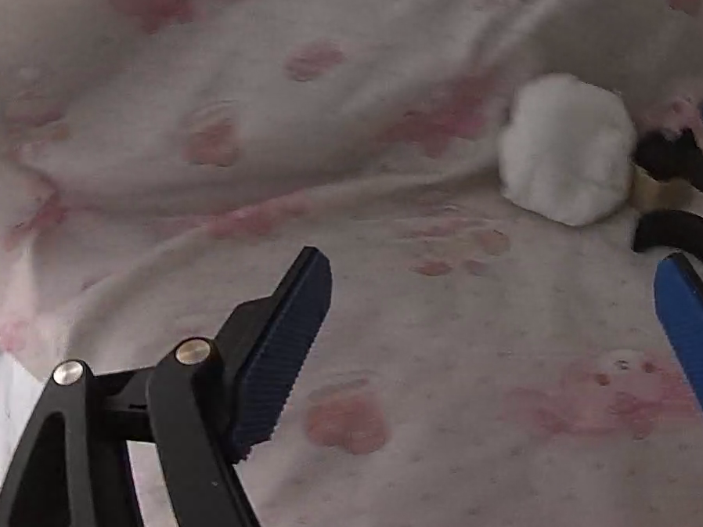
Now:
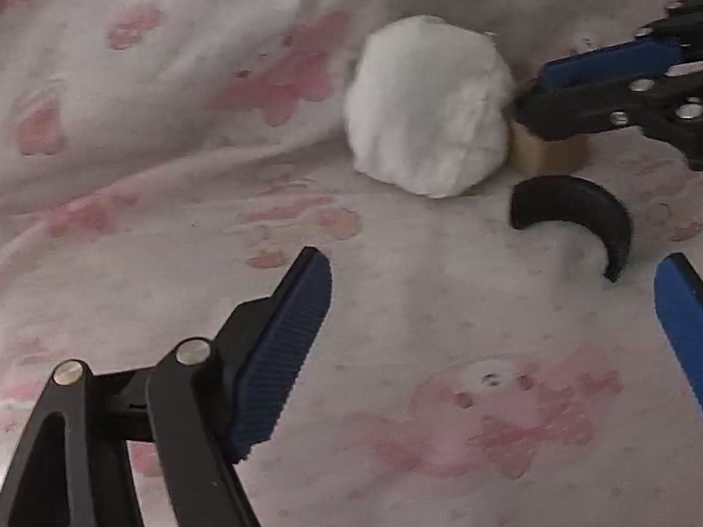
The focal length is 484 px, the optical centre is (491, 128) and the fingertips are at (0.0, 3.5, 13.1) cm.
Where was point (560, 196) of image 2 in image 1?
[675, 226]
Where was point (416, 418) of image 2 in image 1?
[564, 392]
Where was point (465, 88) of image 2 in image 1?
[601, 137]
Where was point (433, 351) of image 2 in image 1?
[575, 342]
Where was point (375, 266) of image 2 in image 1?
[525, 277]
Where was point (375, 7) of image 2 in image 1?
[526, 64]
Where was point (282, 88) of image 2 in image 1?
[440, 127]
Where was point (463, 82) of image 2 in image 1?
[600, 131]
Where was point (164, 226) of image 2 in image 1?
[328, 236]
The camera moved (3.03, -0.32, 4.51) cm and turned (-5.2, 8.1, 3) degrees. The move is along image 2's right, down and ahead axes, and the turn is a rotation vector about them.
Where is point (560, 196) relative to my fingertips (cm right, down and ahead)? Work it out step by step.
In image 1: (675, 226)
Lens distortion: too large to triangulate
Depth ≈ 18.1 cm
Right of the camera = (x - centre x) * depth / focal length = (560 - 491) * 18.1 / 484 = 2.6 cm
Down from the camera = (y - centre y) * depth / focal length = (196 - 128) * 18.1 / 484 = 2.5 cm
Offset = (right, down, depth) - fingertips = (2.6, 2.5, 18.1) - (0.0, 3.5, 13.1) = (2.6, -1.0, 5.0) cm
Between the fingers? no
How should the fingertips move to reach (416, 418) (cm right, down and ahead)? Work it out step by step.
In image 1: (564, 392)
Lens distortion: too large to triangulate
Depth ≈ 12.0 cm
Right of the camera ≈ -2.2 cm
Down from the camera ≈ 8.4 cm
Offset = (right, down, depth) - fingertips = (-2.2, 8.4, 12.0) - (0.0, 3.5, 13.1) = (-2.2, 4.9, -1.1) cm
Between the fingers? no
